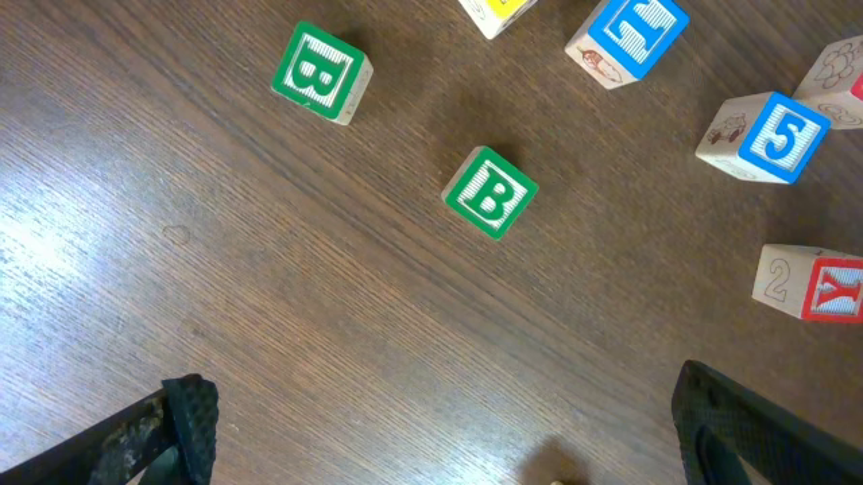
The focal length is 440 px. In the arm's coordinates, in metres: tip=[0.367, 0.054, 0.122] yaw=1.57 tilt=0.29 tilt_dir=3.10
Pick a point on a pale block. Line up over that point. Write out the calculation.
Pale block: at (807, 276)
Going straight down, the gripper lands at: (427, 265)
Offset right in the image: about 0.173 m
Offset up in the image: about 0.002 m
Image right, in the arm's axes = (cos(yaw), sin(yaw)) = (cos(1.57), sin(1.57)) = (0.001, 1.000)
Image up, in the arm's axes = (-sin(yaw), cos(yaw)) = (-1.000, 0.001)
Move = offset right * image right + offset up * image up = 0.173 * (0.001, 1.000) + 0.002 * (-1.000, 0.001) = (-0.002, 0.173) m
Goal = tip + move = (0.367, 0.054) + (-0.002, 0.173) = (0.365, 0.227) m
Distance to move = sqrt((-0.002)^2 + 0.173^2) = 0.173 m
Lined up before moving (within 0.02 m)? 0.173 >= 0.02, so no
